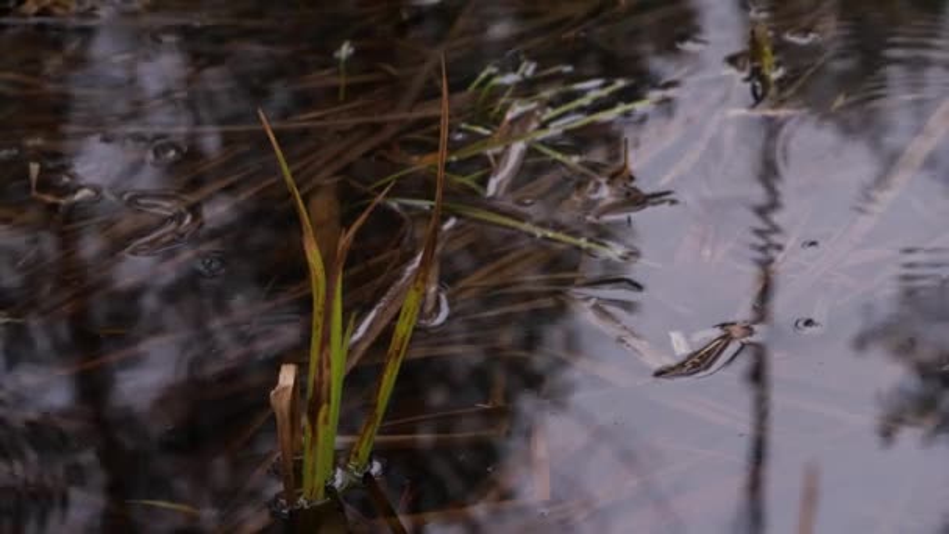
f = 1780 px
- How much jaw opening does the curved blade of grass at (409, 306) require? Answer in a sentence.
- The curved blade of grass at (409, 306) is approximately 0.01 metres in width.
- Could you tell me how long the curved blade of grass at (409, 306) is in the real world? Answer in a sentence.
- The length of the curved blade of grass at (409, 306) is about 0.26 metres.
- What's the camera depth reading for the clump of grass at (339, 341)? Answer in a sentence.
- Relative to the camera, the clump of grass at (339, 341) sits at a depth of 1.08 metres.
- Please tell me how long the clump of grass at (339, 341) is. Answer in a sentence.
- End to end, the clump of grass at (339, 341) spans about 0.28 metres.
